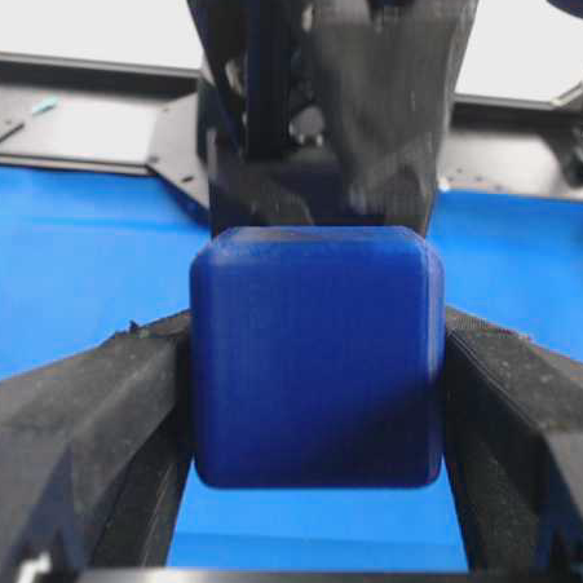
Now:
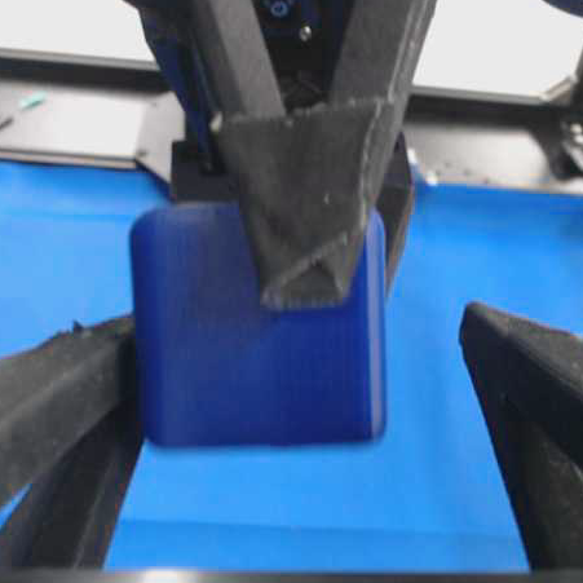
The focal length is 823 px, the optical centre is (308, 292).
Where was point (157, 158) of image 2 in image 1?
[168, 163]
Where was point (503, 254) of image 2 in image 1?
[516, 261]
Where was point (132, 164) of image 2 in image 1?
[144, 170]
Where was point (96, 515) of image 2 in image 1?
on the gripper
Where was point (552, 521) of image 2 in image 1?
on the gripper
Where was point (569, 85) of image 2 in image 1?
[581, 91]
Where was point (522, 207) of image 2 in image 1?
[535, 214]
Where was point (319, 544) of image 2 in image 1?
[332, 555]
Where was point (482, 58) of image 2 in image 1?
[494, 63]
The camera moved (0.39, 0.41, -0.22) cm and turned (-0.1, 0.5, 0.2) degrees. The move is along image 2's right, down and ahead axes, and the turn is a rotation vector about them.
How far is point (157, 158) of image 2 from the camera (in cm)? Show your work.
Match in image 1: (168, 163)
Lens distortion: small
Without the rotation = (168, 163) rotated by (0.1, -0.5, -0.2) degrees = (160, 162)
Shift in y = 162 − 158 = 4 px, too small to triangulate
Estimated depth ≈ 66.1 cm
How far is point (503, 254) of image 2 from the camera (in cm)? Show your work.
Match in image 1: (516, 261)
Lens distortion: small
Without the rotation = (516, 261) rotated by (0.1, -0.5, -0.2) degrees = (508, 259)
Shift in x = 508 − 503 = 5 px, too small to triangulate
Estimated depth ≈ 65.3 cm
